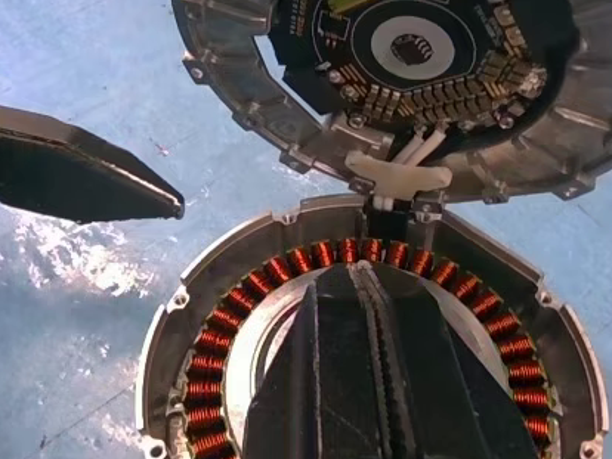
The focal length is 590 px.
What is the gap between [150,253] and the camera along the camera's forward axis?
0.191 meters

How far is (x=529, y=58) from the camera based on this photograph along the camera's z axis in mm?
104

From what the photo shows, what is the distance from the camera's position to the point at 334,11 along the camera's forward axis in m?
0.107

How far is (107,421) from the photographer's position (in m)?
0.160

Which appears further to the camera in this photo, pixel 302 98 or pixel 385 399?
pixel 302 98

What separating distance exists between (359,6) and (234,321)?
0.077 m

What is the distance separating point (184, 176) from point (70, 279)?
5.3 centimetres

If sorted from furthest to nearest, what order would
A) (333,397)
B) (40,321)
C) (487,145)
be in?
(40,321) > (487,145) > (333,397)

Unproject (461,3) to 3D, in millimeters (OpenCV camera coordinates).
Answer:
(26, -38, 99)

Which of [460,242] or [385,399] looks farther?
[460,242]

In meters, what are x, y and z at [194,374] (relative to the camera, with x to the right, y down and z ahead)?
(-0.026, 0.033, 0.134)

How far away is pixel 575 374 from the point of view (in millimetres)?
127

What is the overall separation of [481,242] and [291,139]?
52 millimetres

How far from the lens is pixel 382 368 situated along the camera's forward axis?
7.1cm

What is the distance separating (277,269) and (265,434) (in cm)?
8.2

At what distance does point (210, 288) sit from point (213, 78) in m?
0.051

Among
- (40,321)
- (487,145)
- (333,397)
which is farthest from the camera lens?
(40,321)

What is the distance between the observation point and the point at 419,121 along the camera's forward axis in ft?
0.416

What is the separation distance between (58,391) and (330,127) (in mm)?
108

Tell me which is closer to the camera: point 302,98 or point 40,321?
point 302,98

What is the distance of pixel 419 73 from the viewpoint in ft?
0.379

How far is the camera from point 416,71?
115 millimetres

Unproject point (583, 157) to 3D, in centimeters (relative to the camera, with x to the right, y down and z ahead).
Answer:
(5.4, -1.4, 11.6)
